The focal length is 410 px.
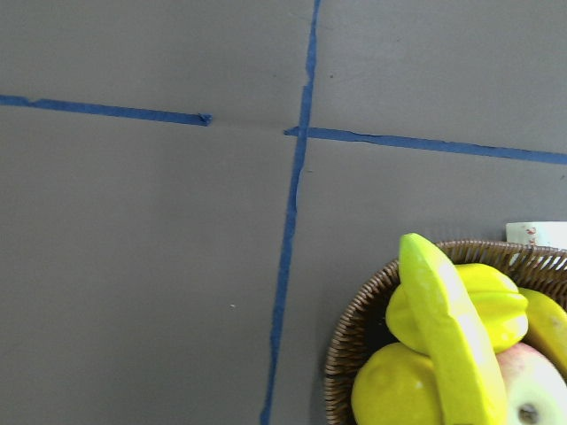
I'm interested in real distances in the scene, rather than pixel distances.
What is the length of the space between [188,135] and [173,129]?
1.6 cm

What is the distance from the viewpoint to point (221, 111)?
39.3 centimetres

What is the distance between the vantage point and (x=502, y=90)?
15.36 inches

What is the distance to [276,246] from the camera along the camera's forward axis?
375 mm

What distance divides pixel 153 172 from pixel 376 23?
0.26 meters

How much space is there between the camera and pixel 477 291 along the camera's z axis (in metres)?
0.30

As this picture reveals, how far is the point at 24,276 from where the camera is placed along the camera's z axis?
37.5cm

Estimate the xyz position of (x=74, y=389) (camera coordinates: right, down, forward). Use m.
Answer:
(-0.186, 0.158, 0.362)

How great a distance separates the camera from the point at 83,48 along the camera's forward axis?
1.326 feet

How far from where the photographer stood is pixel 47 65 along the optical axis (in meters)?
0.40

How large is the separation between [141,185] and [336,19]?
248 millimetres

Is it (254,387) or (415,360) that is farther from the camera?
(254,387)

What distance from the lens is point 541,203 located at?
376 mm

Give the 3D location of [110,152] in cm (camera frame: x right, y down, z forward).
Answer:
(-16.6, -5.6, 38.9)

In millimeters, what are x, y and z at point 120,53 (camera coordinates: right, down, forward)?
(-162, -155, 403)

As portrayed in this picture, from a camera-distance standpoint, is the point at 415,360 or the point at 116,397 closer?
the point at 415,360

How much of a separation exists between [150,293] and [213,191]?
0.11m

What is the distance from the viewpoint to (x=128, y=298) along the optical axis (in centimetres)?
37.1

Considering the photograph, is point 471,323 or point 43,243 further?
point 43,243

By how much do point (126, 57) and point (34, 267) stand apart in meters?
0.22

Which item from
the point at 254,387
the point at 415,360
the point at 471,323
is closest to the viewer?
the point at 471,323

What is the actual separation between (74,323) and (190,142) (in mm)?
195

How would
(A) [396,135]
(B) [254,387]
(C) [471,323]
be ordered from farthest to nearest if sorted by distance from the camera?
(A) [396,135]
(B) [254,387]
(C) [471,323]
